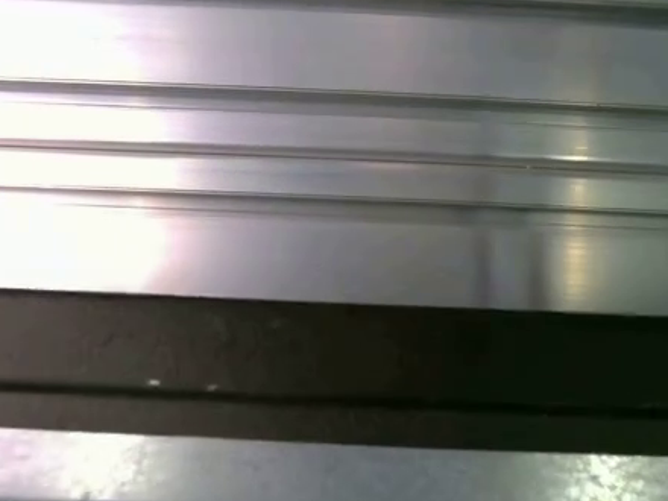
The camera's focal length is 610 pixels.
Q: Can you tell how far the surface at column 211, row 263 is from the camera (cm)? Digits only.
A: 24
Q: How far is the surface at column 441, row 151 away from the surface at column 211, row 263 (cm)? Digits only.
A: 10
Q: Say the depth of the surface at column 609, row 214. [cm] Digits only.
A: 23
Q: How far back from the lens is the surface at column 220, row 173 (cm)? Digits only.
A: 24
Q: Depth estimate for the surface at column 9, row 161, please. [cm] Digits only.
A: 24
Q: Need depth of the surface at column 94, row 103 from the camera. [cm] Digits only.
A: 24
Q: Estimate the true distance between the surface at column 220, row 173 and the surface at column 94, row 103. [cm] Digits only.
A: 6
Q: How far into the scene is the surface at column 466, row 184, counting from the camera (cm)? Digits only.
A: 24
